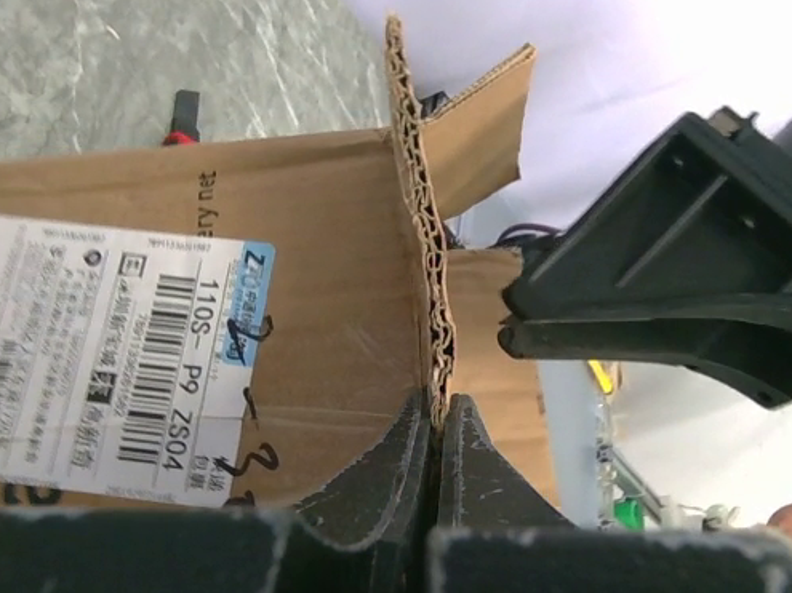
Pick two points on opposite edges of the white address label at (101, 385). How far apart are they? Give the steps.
True size ≈ 7.5 cm
Edges: (90, 493), (118, 230)
Apparent size = √((118 - 90)² + (493 - 230)²) = 264 px
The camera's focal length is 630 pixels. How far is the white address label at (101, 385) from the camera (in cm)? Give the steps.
Depth = focal length · true size / apparent size = 630 · 7.5 / 264 = 17.9 cm
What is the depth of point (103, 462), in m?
0.163
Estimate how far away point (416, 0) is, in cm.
66.5
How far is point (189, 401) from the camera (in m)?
0.168
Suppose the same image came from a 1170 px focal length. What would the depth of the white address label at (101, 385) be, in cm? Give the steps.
Depth = focal length · true size / apparent size = 1170 · 7.5 / 264 = 33.2 cm
